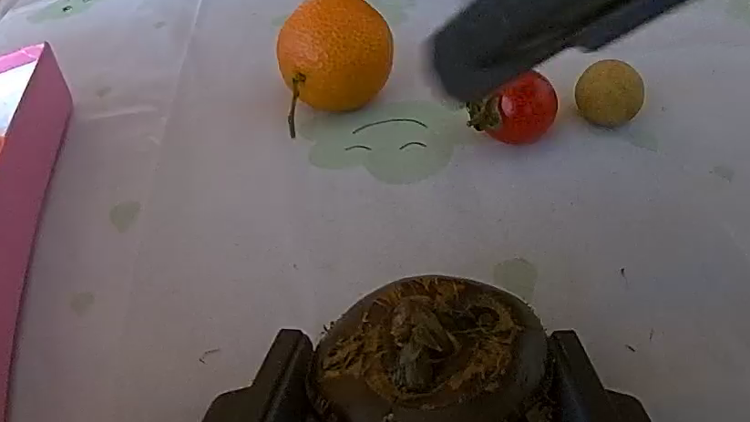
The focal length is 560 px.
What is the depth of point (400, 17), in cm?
25.6
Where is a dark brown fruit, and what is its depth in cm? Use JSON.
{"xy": [432, 375], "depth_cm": 9.7}
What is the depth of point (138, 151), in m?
0.18
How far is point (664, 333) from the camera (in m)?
0.13
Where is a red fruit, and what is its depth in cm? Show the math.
Position in the image: (518, 111)
Edges: (487, 132), (554, 91)
Apparent size = sqrt((554 - 487)^2 + (132 - 91)^2) = 79 px
True size: about 2.6 cm
Distance from the camera = focal length * true size / apparent size = 560 * 2.6 / 79 = 18.4 cm
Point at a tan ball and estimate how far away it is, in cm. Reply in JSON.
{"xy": [610, 91], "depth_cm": 18.5}
